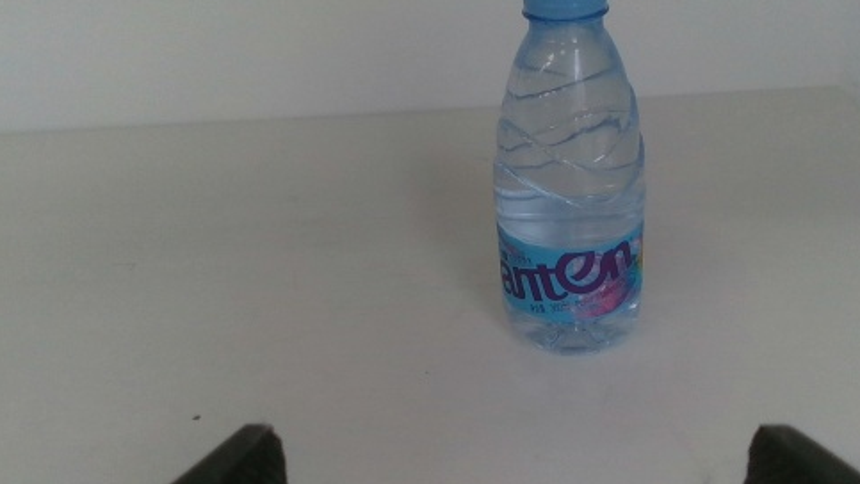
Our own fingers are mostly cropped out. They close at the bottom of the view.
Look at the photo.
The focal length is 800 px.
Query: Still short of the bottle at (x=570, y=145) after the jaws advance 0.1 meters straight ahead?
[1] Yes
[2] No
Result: 1
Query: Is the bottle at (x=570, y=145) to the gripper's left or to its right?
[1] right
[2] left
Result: 1
